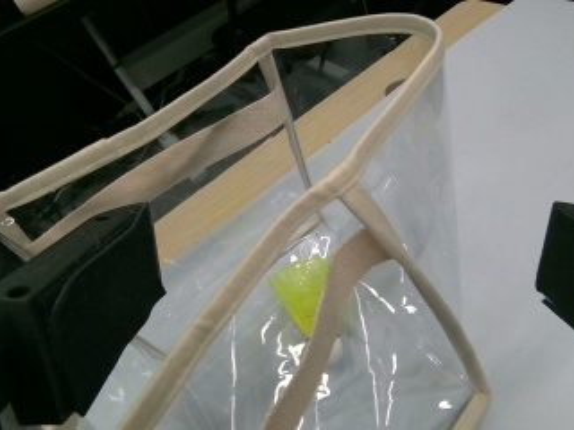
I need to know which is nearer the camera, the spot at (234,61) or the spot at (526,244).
The spot at (234,61)
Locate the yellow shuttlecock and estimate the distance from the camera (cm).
(304,291), 32 centimeters
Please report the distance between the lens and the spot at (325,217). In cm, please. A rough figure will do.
Approx. 40 centimeters
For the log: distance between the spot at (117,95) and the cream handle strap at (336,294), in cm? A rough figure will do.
Approx. 182 centimeters
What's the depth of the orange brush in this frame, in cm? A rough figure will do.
Not in the image
